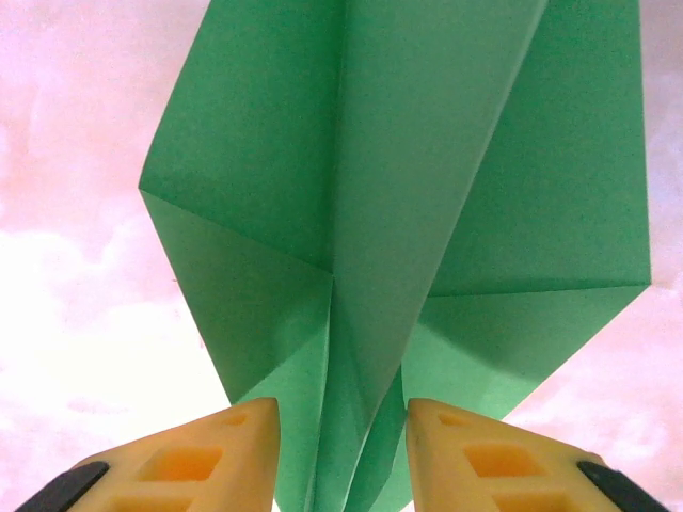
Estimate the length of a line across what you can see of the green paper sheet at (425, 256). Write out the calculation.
Real size: about 11.8 cm
Opposite edges: (169, 256), (648, 256)
Apparent size = 648 - 169 = 479 px
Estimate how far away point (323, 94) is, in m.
0.09
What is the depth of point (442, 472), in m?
0.07
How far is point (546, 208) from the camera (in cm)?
9.5
